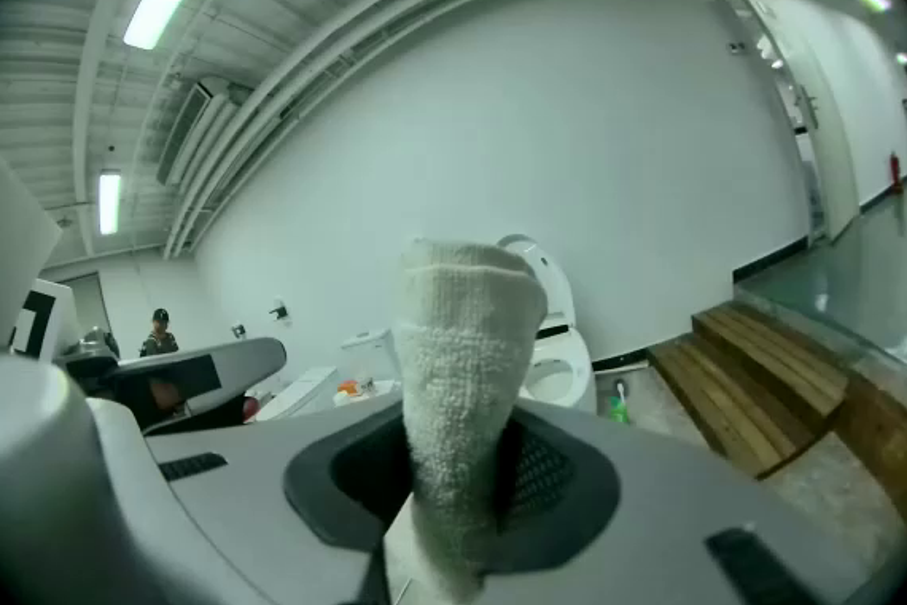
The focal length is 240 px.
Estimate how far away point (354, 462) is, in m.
0.058
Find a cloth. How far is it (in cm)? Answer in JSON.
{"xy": [474, 306], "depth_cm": 7.5}
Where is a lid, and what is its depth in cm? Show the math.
Location: (549, 274)
Edge pixels: (513, 234), (575, 321)
Apparent span = sqrt((575 - 513)**2 + (321 - 234)**2) = 107 px
Physical span ~ 54.3 cm
Distance = focal length * physical span / apparent span = 240 * 54.3 / 107 = 121.8 cm
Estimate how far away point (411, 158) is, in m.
1.422
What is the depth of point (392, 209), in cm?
152.7
